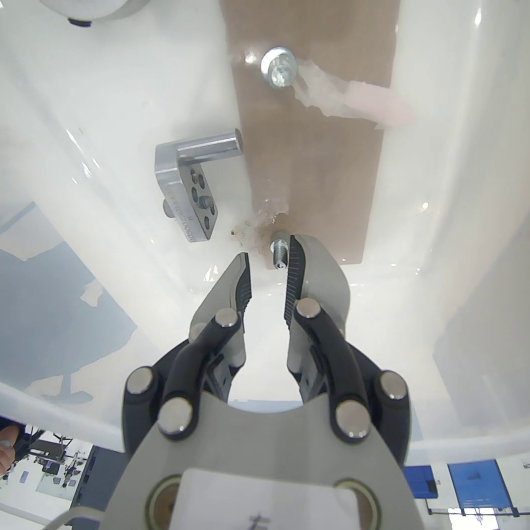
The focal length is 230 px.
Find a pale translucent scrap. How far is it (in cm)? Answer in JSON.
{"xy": [365, 102], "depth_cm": 9.6}
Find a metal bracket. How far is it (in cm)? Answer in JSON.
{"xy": [186, 201], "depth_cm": 9.9}
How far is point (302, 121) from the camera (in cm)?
10.0
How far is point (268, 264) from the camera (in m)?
0.158
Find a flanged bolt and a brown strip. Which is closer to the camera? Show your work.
Flanged bolt: at (279, 67), depth ~ 8.7 cm
Brown strip: at (317, 176), depth ~ 11.7 cm
Comparison: 8.7 < 11.7
Closer to the camera: flanged bolt
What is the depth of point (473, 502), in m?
2.493
